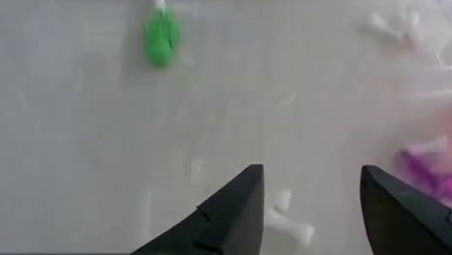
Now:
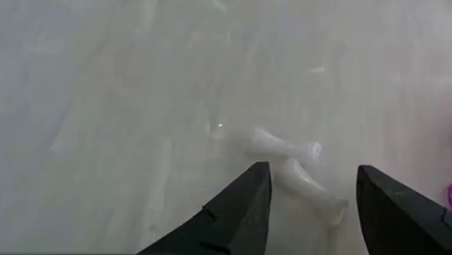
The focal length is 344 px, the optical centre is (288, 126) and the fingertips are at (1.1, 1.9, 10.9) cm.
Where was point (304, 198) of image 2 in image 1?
[279, 230]
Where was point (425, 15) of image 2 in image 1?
[358, 65]
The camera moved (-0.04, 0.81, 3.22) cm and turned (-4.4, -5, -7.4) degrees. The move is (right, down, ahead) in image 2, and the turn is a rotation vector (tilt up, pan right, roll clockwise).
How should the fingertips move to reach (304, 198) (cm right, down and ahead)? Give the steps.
In image 1: (279, 230)
Lens distortion: small
With the camera's turn undone = (279, 230) rotated by (4.4, 5, 7.4) degrees = (297, 202)
Disparity in x = 297 - 304 = -7 px, too small to triangulate
Depth ≈ 11.0 cm
Right of the camera = (x - centre x) * depth / focal length = (304 - 288) * 11.0 / 344 = 0.5 cm
Down from the camera = (y - centre y) * depth / focal length = (198 - 126) * 11.0 / 344 = 2.3 cm
From the fingertips = (right, down, depth) - fingertips = (0.5, 2.3, 11.0) - (1.1, 1.9, 10.9) = (-0.6, 0.4, 0.1) cm
Would closing now pinch that exact spot? yes
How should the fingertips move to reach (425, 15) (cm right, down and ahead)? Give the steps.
In image 1: (358, 65)
Lens distortion: small
With the camera's turn undone = (358, 65) rotated by (4.4, 5, 7.4) degrees = (401, 48)
Disparity in y = 48 - 15 = 33 px
Pixels from centre = 48 - 126 = -78 px
Depth = (focal length * move down - pixels from centre * move ahead) / disparity = (344 * 0.81 - (-78) * 3.22) / 33 = (278.64 - (-251.16)) / 33 = 529.8 / 33 = 16.1 cm
Right of the camera = (x - centre x) * depth / focal length = (425 - 288) * 16.1 / 344 = 6.4 cm
Down from the camera = (y - centre y) * depth / focal length = (15 - 126) * 16.1 / 344 = -5.2 cm
From the fingertips = (right, down, depth) - fingertips = (6.4, -5.2, 16.1) - (1.1, 1.9, 10.9) = (5.3, -7.1, 5.2) cm
Would closing now pinch that exact spot? no
